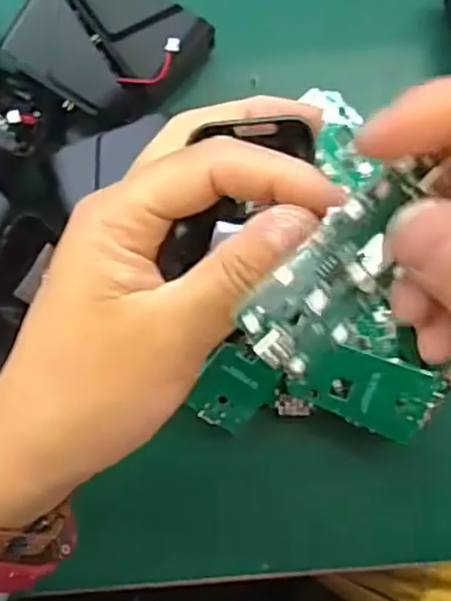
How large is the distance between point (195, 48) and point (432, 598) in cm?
37.8

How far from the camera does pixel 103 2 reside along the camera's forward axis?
0.982 feet

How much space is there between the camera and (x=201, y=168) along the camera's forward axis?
0.625 feet

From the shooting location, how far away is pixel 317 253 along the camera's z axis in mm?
168

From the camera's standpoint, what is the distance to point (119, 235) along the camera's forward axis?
0.193 meters

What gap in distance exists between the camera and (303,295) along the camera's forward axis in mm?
171

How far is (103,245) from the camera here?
19.1 cm

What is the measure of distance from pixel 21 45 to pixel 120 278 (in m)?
0.159

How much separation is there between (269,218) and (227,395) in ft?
0.454

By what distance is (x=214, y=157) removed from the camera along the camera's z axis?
0.190 meters

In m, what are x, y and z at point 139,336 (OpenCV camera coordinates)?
(-0.024, 0.010, 0.184)

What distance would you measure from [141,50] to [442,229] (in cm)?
18.6

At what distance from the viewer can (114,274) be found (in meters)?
0.189

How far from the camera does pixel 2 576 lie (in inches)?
8.70

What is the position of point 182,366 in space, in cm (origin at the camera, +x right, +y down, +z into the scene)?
(-1.2, 1.8, 19.1)

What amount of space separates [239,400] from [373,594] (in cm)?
22.5

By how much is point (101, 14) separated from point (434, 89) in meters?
0.192

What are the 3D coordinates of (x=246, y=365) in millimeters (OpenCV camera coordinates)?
(8, 29, 311)
